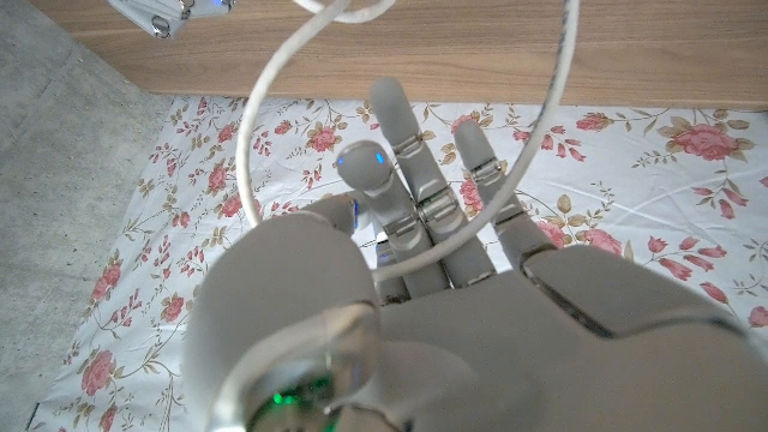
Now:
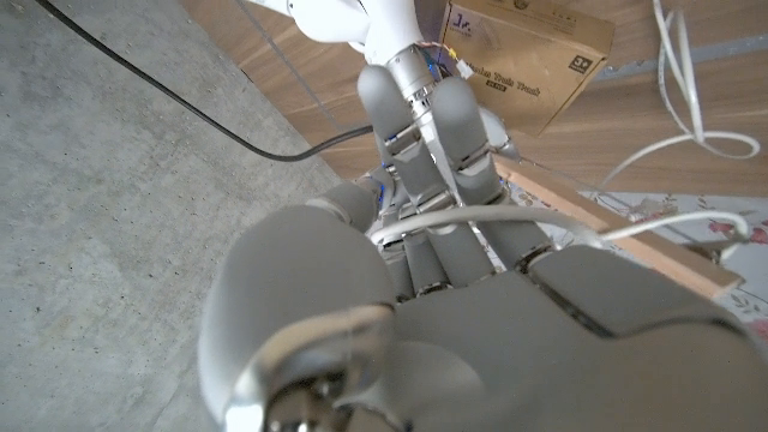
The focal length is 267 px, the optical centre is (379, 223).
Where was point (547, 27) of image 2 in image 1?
out of view
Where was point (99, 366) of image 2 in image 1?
out of view
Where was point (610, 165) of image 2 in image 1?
[454, 68]
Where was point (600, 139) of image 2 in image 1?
[441, 27]
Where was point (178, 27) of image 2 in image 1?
out of view
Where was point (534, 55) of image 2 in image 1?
out of view
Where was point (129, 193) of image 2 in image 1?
out of view
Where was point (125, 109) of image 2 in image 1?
out of view
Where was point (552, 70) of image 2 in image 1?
out of view
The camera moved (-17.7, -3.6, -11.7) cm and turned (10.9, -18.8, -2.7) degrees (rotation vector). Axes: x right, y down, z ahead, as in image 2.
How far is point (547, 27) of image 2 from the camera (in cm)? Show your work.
Match in image 1: out of view, so can't triangulate
Estimated depth ≈ 33.5 cm
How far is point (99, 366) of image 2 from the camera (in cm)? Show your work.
Match in image 1: out of view, so can't triangulate
Estimated depth ≈ 68.9 cm
